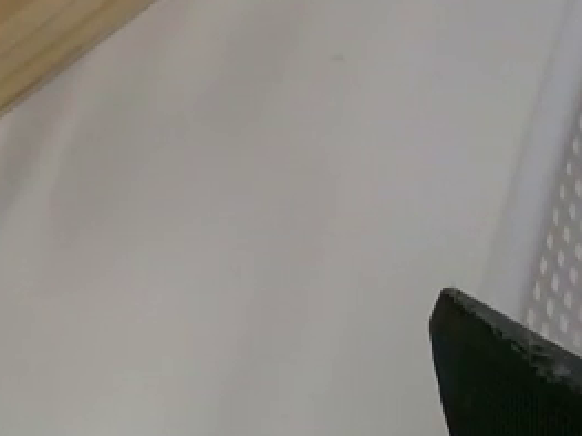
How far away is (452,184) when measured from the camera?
46.0 cm

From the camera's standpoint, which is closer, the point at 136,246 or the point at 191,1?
the point at 136,246

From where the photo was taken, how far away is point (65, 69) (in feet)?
2.01

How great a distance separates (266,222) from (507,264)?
0.19 meters

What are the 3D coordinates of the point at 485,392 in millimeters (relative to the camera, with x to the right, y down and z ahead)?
(28, 25, 131)

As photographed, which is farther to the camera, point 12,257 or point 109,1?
point 109,1

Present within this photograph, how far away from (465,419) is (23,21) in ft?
1.68

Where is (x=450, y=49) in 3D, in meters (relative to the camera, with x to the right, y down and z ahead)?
(0.089, -0.095, 0.502)

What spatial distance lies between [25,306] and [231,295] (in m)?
0.14

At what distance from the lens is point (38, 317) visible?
51.1 centimetres

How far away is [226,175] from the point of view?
51.4 cm

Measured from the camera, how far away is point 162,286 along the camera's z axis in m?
0.49

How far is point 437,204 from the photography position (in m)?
0.46

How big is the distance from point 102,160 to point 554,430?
47.8 centimetres

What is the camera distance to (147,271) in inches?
19.72

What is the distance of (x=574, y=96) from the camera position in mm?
344

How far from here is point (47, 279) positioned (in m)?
0.52

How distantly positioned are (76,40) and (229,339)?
26.6cm

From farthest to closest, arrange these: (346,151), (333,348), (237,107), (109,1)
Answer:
(109,1) → (237,107) → (346,151) → (333,348)

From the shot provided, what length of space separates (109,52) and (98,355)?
0.23 m

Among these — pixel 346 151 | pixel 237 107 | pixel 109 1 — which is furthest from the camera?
pixel 109 1

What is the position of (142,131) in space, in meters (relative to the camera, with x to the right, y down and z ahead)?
(-0.097, -0.056, 0.555)

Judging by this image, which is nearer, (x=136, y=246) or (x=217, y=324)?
(x=217, y=324)
